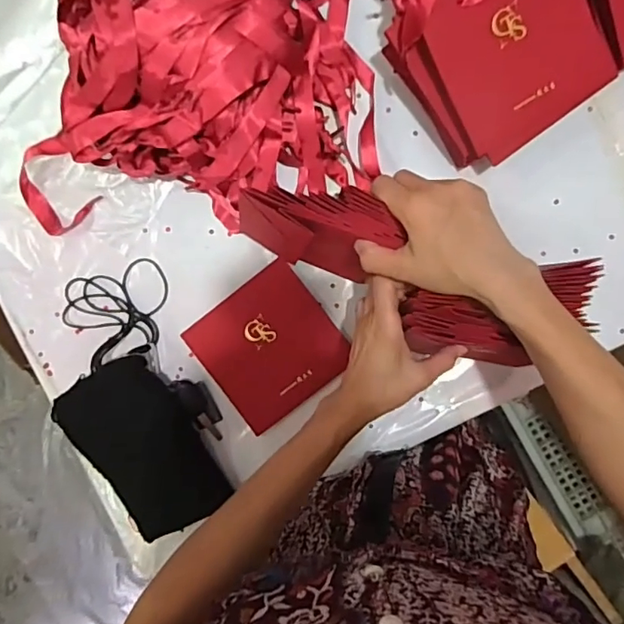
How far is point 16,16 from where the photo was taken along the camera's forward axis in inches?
20.78

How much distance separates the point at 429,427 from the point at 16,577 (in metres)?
1.40

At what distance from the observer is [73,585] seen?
4.541 feet

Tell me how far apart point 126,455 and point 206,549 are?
0.18m

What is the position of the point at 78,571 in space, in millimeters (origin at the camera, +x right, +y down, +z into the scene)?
(-614, 683, 1373)

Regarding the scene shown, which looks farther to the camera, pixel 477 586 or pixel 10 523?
pixel 10 523

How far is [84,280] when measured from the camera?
573 millimetres

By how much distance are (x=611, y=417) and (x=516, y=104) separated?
0.29 meters

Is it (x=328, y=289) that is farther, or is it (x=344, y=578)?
(x=328, y=289)

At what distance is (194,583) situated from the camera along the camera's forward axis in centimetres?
37.6

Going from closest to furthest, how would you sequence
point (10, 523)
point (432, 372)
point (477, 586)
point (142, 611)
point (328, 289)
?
point (477, 586) < point (142, 611) < point (432, 372) < point (328, 289) < point (10, 523)

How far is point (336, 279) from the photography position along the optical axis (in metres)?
0.56

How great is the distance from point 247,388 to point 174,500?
14.6cm

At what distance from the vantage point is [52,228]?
571 mm

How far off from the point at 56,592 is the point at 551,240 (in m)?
1.51

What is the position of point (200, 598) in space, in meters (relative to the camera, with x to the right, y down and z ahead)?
(-0.081, 0.206, 0.376)

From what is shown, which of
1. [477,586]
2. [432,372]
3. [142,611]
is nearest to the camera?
[477,586]

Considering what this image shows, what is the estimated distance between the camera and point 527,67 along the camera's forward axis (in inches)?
18.60

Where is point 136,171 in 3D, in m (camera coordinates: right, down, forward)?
(-0.174, -0.140, 0.519)

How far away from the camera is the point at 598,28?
1.553 feet

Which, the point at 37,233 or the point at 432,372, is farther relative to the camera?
the point at 37,233

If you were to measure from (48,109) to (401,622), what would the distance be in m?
0.57

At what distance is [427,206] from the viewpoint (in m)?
0.39
